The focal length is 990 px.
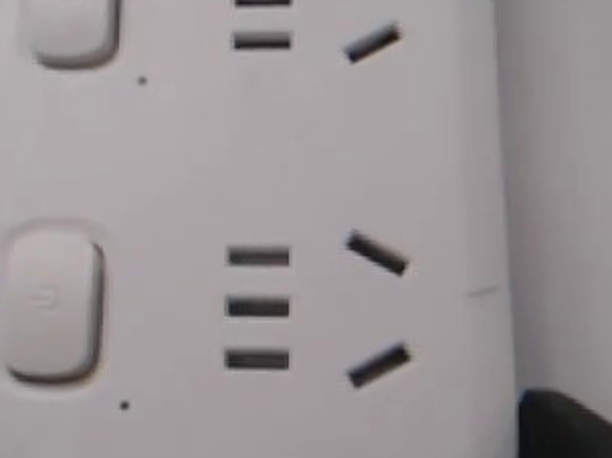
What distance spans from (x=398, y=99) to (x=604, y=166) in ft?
0.16

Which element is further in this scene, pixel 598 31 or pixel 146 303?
pixel 598 31

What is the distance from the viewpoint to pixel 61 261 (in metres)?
0.12

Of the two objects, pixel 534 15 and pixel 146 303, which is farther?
pixel 534 15

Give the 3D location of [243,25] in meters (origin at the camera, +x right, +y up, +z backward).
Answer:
(-0.008, 0.026, -0.125)

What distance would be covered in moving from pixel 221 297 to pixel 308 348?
0.01 m

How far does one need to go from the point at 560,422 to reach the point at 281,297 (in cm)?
3.3

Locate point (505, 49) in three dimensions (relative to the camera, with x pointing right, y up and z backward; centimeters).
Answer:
(3.1, 2.8, -16.1)

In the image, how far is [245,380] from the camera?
11.2 cm

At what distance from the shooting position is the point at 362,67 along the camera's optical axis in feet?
0.41

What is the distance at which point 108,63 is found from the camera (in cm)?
12.4

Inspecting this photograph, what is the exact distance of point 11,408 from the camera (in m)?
0.11

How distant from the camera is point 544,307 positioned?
150mm

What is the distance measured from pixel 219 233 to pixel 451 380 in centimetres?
3.1

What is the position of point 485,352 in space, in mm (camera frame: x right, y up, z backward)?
(20, -14, -114)

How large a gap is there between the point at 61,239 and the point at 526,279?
2.78 inches

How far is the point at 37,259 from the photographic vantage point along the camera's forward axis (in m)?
0.12

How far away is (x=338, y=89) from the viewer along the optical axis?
12.3 centimetres

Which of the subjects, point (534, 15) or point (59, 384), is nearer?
point (59, 384)

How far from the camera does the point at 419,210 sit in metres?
0.12

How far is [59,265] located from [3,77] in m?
0.03
